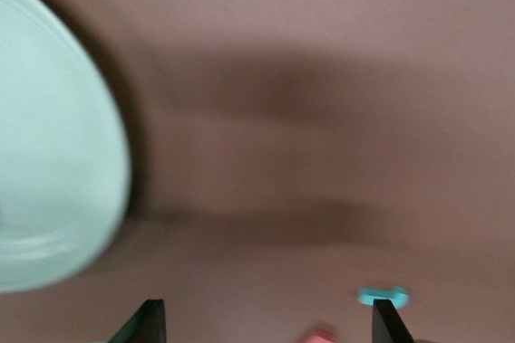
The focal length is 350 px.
**Question:** does the gripper need to shift right to line up with the green plate seen at (64, 160)
**Answer:** Nope.

**Question:** To point my fingers straight at the green plate seen at (64, 160), up or down in my image?
**Answer:** Up.

**Question:** Would a 0.03 m advance of the TCP along its approach vector fall short of the green plate seen at (64, 160)?
**Answer:** Yep.

